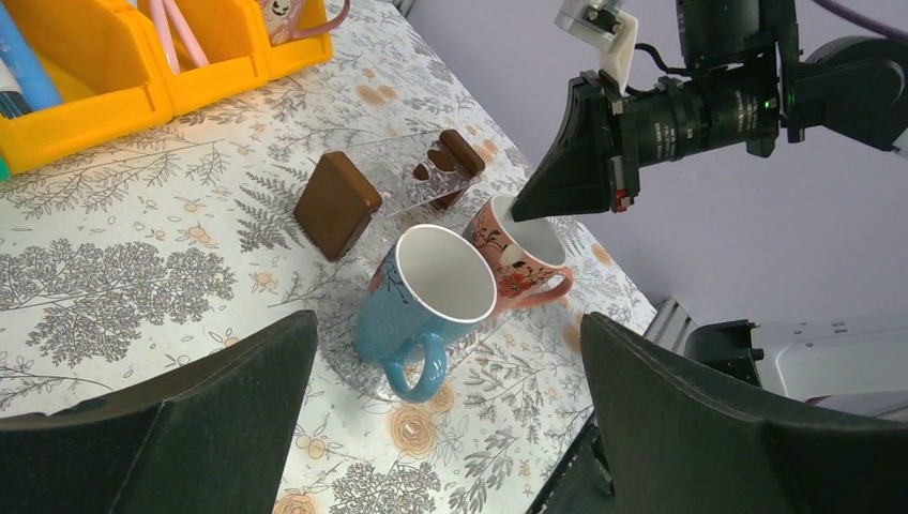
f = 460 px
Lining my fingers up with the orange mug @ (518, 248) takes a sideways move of 50 mm right.
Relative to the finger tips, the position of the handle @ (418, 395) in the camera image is lower.
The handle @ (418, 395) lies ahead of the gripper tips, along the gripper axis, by 39 mm.
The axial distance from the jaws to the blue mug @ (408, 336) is 79 mm.
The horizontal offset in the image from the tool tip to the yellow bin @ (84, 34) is 274 mm left.
